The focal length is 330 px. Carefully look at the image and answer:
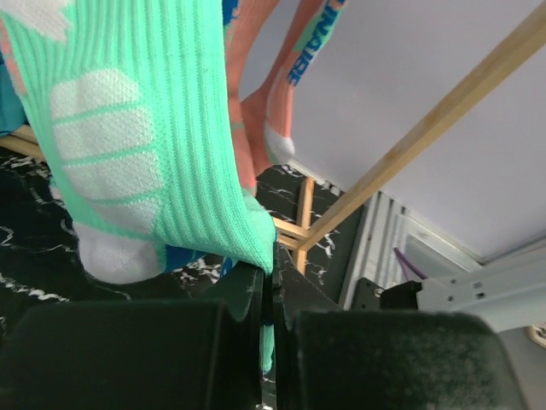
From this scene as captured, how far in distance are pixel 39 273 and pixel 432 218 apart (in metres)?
0.67

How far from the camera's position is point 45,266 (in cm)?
36.6

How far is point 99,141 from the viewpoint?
106 millimetres

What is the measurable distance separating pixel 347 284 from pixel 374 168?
0.776 ft

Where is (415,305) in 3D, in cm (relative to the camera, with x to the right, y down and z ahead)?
(15.3, 10.5, 35.7)

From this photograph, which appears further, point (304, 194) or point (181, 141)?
point (304, 194)

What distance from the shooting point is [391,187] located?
2.194 ft

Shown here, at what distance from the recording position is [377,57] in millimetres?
498

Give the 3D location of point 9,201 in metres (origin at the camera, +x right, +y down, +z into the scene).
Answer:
(-0.311, -0.008, 0.387)

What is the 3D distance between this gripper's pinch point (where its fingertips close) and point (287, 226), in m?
0.33

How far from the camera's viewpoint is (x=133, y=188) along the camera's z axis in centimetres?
10.7

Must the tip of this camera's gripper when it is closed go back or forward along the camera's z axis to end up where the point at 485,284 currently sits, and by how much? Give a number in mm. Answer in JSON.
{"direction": "forward", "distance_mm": 158}

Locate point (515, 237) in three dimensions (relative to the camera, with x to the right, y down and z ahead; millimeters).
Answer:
(476, 59, 649)

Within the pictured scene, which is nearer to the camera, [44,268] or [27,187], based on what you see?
[44,268]

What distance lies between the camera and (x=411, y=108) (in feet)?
1.76

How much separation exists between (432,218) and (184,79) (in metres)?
0.69

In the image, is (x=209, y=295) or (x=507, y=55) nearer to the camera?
(x=209, y=295)

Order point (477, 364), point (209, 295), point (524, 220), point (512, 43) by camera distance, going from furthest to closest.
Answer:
point (524, 220) → point (512, 43) → point (209, 295) → point (477, 364)

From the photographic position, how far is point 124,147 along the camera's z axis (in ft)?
0.34

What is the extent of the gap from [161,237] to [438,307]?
0.31m

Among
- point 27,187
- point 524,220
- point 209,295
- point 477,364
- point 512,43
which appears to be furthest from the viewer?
point 524,220

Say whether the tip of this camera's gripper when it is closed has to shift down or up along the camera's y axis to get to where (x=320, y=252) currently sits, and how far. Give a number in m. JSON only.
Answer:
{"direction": "down", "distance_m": 0.052}

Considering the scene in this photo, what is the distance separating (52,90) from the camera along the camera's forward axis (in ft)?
0.35

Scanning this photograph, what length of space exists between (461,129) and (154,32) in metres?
0.56

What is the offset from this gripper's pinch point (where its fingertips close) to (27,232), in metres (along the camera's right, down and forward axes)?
(-0.280, 0.009, 0.227)

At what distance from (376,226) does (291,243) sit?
0.21 meters

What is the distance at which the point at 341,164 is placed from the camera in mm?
654
